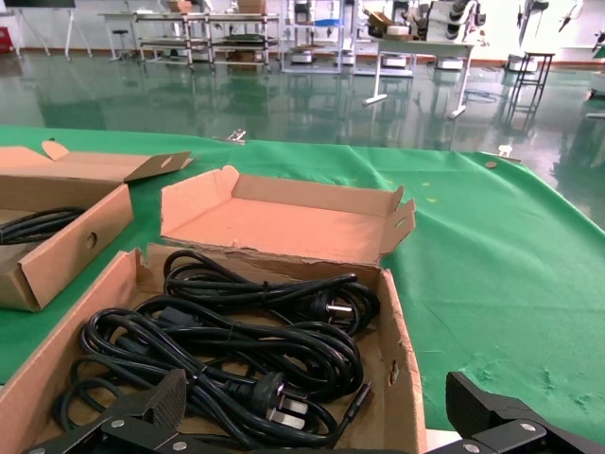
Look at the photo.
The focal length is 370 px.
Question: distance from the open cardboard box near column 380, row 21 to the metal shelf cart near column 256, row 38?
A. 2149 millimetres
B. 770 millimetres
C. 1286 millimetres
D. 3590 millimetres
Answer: A. 2149 millimetres

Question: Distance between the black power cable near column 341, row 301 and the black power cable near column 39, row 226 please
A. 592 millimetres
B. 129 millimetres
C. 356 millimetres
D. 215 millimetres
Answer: C. 356 millimetres

